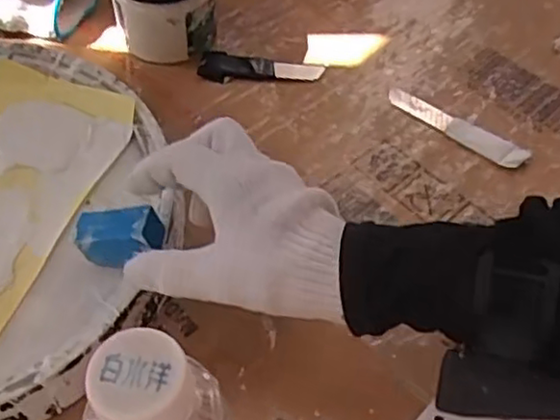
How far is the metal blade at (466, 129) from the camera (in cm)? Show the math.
Opposite edges: (388, 95), (524, 164)
Physical span ≈ 11.9 cm
Apparent span = sqrt((524 - 388)^2 + (164 - 95)^2) = 153 px
Focal length ≈ 680 px
Distance = focal length * physical span / apparent span = 680 * 11.9 / 153 = 52.9 cm
